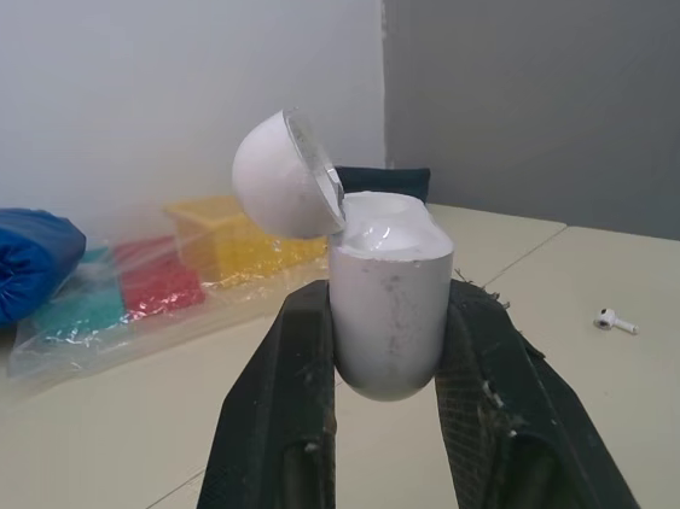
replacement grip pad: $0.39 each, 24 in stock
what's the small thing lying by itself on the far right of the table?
a white wireless earbud
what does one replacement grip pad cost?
$0.39
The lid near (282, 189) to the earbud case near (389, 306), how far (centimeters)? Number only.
2.4
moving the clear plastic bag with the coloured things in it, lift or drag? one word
Lift
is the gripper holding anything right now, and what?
Yes, it's gripping a white earbud case with its lid open.
